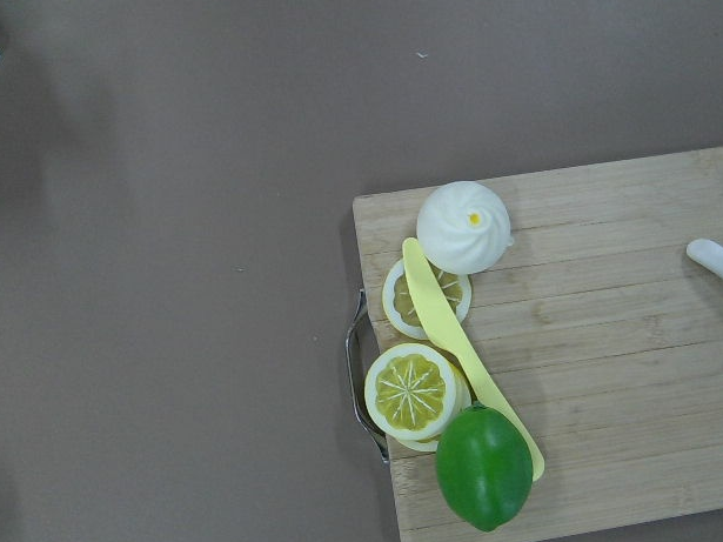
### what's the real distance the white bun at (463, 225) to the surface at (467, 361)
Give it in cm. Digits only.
8.8

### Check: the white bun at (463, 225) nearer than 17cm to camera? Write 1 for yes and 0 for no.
0

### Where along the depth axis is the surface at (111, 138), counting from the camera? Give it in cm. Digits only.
38.5

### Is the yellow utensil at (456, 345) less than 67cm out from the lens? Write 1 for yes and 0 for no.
1

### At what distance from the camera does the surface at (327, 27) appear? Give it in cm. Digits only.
39.8

